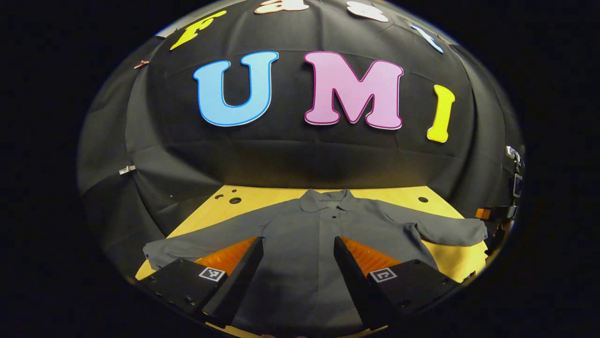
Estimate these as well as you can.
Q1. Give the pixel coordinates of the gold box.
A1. Not in frame

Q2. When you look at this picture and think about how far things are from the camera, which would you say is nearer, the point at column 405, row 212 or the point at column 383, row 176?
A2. The point at column 405, row 212

